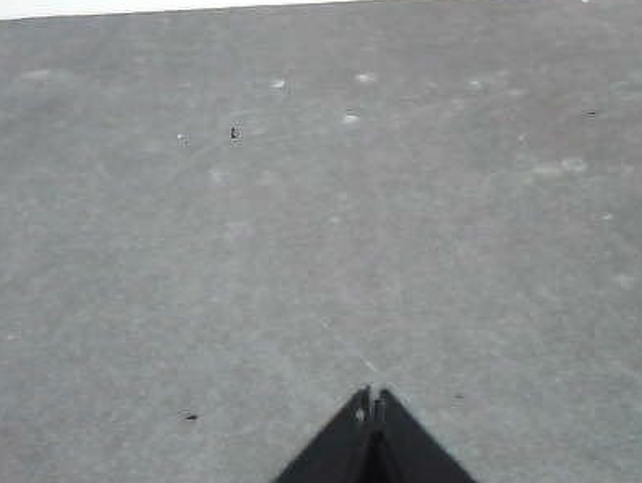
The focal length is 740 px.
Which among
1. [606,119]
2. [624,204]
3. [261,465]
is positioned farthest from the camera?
[606,119]

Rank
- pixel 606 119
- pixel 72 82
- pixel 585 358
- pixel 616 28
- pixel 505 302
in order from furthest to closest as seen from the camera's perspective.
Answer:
pixel 616 28 > pixel 72 82 > pixel 606 119 > pixel 505 302 > pixel 585 358

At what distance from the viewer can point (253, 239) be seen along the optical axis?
37.3 centimetres

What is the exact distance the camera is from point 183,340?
0.312 metres

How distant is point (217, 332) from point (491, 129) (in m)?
0.238

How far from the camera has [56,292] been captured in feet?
1.133

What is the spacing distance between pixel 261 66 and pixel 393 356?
1.132ft

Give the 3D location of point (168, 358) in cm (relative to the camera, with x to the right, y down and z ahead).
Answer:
(-6.2, 4.7, 30.4)

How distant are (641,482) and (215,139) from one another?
1.064 ft

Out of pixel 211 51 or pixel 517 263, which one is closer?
pixel 517 263

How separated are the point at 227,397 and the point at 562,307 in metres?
0.147

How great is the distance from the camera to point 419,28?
2.074 feet

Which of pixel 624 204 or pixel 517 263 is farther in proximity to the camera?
pixel 624 204

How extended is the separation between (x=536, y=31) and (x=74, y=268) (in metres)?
0.429

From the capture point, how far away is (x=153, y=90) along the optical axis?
54.4 cm

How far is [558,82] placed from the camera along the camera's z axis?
521mm

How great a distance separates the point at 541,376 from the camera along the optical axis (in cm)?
28.0

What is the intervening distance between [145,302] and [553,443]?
0.605ft

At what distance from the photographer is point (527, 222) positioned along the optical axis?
371mm

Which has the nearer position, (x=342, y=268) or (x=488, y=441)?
(x=488, y=441)

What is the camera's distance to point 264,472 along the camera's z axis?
252 millimetres

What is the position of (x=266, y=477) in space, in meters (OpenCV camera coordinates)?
(-0.018, 0.080, 0.250)

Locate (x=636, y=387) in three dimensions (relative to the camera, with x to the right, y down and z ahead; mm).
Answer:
(119, 55, 272)
